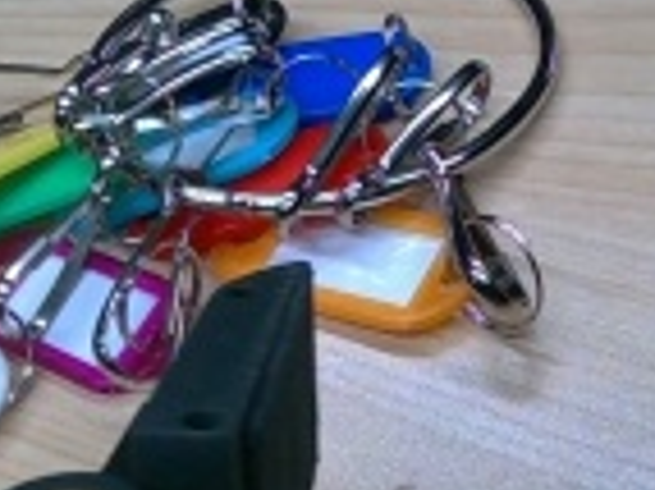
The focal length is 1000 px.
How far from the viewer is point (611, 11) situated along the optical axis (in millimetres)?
186

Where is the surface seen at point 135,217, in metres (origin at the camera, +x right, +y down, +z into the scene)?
(-0.032, -0.005, 0.176)

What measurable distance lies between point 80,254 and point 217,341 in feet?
0.29

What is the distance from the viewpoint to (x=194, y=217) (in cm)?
16.5

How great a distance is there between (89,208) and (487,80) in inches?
2.76

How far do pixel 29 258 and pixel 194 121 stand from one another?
3.7cm

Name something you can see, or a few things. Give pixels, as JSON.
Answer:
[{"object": "ring", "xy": [377, 48]}]

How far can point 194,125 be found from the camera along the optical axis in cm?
17.7

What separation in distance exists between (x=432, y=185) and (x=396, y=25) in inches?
1.28

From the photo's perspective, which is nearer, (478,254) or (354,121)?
(478,254)

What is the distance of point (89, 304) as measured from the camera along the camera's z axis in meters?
0.17

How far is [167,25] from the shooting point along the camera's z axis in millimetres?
202

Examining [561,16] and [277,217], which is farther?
[561,16]

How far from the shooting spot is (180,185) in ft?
0.55

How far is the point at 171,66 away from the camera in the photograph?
18.1cm

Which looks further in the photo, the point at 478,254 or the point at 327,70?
the point at 327,70

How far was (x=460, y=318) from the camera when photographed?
0.15 m

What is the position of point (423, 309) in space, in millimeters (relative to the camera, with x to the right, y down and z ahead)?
(14, 9, 146)
